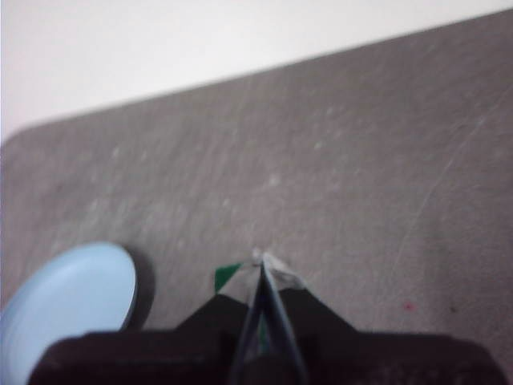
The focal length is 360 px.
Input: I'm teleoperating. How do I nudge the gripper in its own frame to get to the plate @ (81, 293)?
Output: 0.234m left; 0.220m down; 0.276m forward
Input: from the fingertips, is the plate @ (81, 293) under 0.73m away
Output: yes
